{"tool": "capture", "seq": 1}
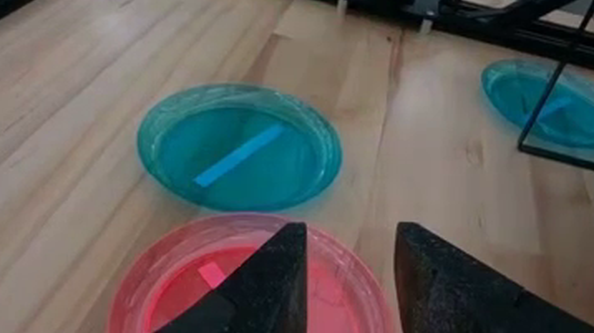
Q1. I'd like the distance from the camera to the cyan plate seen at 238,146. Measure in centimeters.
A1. 42.4 cm

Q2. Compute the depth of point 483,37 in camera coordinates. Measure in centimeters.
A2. 65.1 cm

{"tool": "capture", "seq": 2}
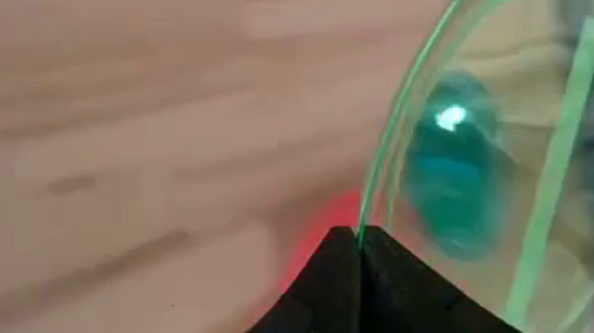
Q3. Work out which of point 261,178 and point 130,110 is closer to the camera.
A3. Point 130,110

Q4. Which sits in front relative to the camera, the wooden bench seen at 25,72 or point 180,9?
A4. The wooden bench seen at 25,72

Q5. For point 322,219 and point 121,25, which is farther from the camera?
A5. Point 322,219

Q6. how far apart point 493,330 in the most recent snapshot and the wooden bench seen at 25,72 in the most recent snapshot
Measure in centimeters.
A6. 20.7 cm

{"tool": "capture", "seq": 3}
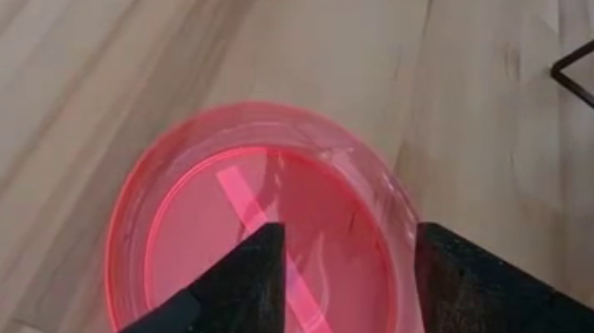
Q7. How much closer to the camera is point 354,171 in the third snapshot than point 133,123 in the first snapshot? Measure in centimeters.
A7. 14.9 cm

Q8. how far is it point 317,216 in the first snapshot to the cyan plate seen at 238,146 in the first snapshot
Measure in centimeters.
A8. 9.0 cm

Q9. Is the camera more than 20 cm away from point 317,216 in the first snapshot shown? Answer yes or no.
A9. Yes

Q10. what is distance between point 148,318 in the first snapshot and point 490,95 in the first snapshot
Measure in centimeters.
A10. 40.1 cm

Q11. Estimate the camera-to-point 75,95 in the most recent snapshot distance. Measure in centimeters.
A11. 22.2 cm

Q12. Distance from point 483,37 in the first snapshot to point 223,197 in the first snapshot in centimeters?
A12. 43.3 cm

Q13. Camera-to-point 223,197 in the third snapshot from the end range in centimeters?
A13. 37.5 cm

